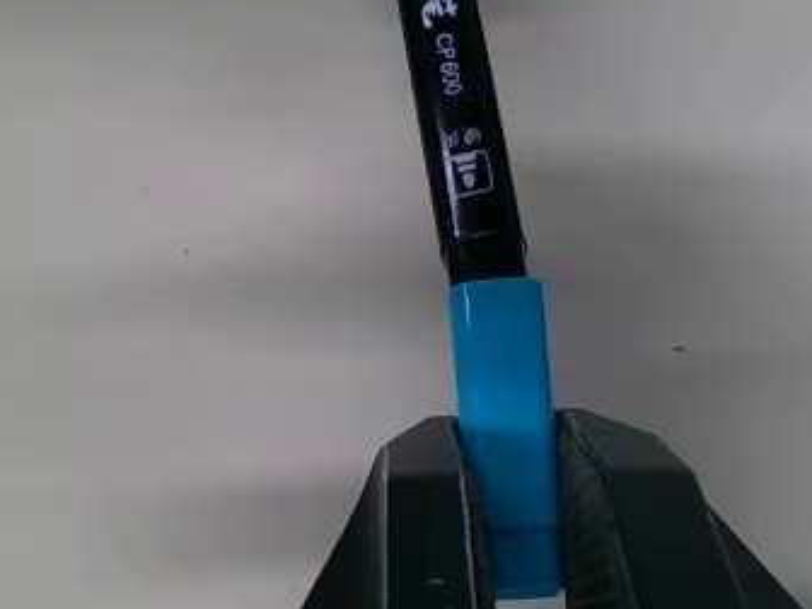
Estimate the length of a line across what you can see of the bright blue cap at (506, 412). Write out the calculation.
Real size ≈ 3.2 cm
Endpoints: (494, 282), (523, 597)
Size in the image = √((523 − 494)² + (597 − 282)²) = 316 px
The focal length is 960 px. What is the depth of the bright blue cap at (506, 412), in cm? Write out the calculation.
Depth = focal length × real size / size in the image = 960 × 3.2 / 316 = 9.7 cm
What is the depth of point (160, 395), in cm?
16.1
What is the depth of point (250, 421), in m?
0.160
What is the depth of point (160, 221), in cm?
17.1
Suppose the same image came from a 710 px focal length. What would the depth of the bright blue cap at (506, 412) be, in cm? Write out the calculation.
Depth = focal length × real size / size in the image = 710 × 3.2 / 316 = 7.2 cm
